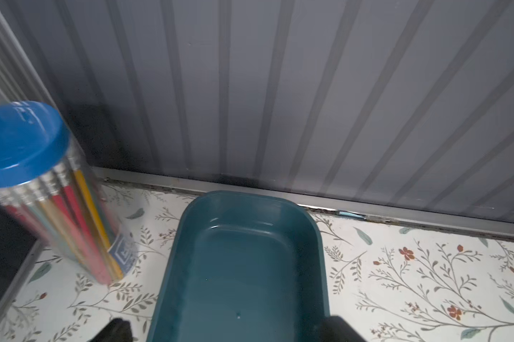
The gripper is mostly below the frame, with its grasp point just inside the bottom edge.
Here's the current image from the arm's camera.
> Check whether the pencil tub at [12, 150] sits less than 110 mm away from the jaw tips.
No
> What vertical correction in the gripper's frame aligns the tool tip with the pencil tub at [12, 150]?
42 mm up
